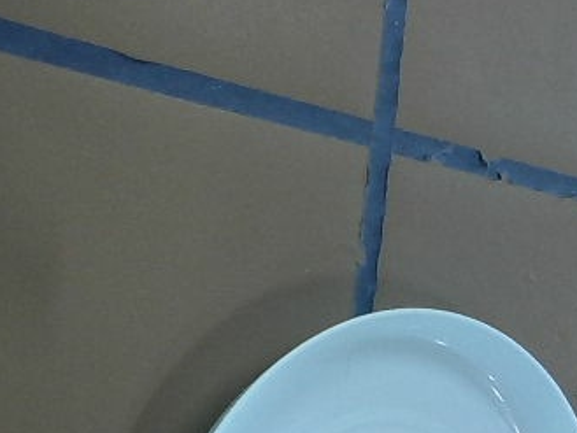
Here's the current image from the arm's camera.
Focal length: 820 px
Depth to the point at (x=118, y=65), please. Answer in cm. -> 25.1 centimetres
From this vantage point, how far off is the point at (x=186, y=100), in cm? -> 26.2 centimetres
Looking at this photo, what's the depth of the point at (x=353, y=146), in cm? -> 29.4 centimetres
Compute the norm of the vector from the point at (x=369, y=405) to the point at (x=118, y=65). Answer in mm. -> 144 millimetres
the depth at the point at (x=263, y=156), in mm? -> 276 millimetres
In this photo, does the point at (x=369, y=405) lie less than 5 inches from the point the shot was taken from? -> no
